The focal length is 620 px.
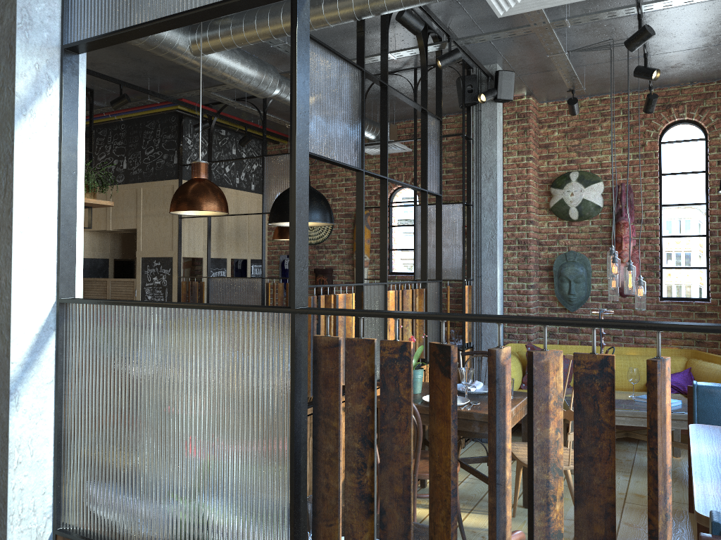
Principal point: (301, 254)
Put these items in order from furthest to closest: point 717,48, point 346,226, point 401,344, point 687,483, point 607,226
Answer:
point 346,226, point 607,226, point 717,48, point 687,483, point 401,344

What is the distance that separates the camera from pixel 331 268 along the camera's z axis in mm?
7863

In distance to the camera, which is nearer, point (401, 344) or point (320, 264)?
point (401, 344)

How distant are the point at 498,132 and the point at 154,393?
186 inches

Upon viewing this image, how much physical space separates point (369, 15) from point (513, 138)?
11.6 feet

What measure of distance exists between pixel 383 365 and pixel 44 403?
93cm

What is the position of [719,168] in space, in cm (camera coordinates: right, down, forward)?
(393, -81, 583)

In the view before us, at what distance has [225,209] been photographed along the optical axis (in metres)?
3.78

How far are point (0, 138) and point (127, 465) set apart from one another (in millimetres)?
866

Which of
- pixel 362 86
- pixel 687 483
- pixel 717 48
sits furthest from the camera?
pixel 717 48

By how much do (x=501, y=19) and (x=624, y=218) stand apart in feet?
9.01

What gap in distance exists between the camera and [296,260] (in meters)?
1.24

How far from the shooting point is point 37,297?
1567 mm

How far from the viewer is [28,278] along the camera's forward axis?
1.54 m

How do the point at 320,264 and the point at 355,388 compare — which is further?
the point at 320,264

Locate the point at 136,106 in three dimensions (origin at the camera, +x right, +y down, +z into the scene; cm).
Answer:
(-171, -152, 639)

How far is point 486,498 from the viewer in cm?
410

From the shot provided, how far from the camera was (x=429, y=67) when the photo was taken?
5.53 metres

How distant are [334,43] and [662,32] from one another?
2.49 m

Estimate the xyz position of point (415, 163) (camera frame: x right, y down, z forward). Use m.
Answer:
(1.01, -0.81, 5.53)

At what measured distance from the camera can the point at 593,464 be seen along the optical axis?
0.97 metres

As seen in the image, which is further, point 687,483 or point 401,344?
point 687,483

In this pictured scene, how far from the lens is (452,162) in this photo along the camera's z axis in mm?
7177
